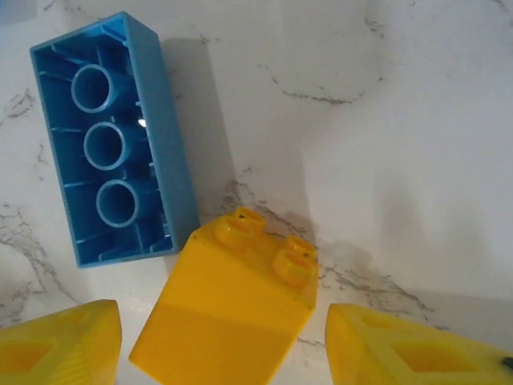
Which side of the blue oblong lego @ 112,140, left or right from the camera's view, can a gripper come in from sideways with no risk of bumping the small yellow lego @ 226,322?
left

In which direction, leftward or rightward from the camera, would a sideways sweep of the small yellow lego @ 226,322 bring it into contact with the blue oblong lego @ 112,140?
leftward

